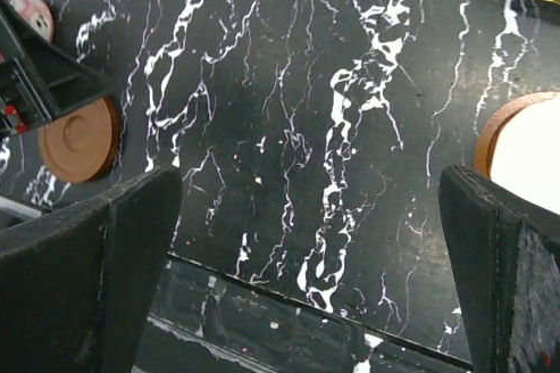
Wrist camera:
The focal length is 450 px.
(1) would 15 cm of forward travel leave the gripper short of the brown saucer at pixel (78, 146)
Solution: yep
(2) Looking at the image, does the brown saucer at pixel (78, 146) sit to the right of the end effector?
Solution: nope
